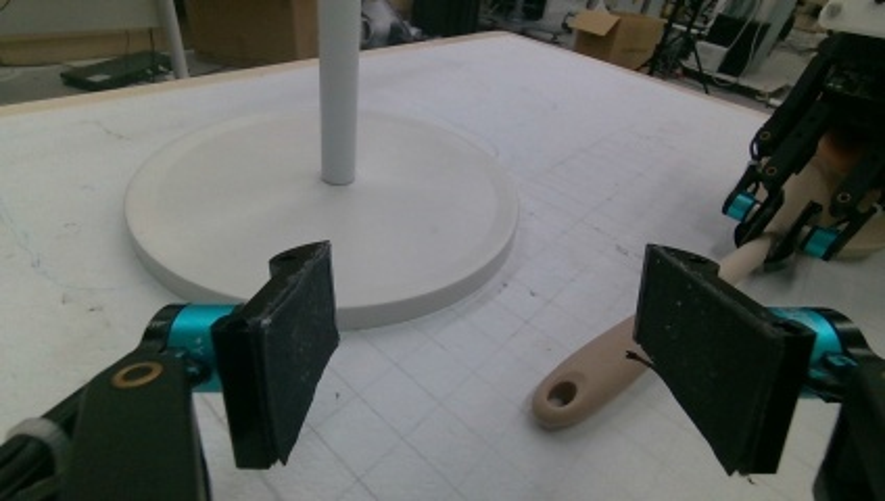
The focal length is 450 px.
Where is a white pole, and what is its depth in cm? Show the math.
Position in the image: (337, 115)
Edges: (320, 92), (355, 92)
Apparent size = 355 - 320 = 35 px
Physical size ≈ 1.8 cm
Distance = focal length × physical size / apparent size = 450 × 1.8 / 35 = 23.1 cm
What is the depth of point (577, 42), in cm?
290.6
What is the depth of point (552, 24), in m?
3.802
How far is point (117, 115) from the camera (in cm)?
31.3
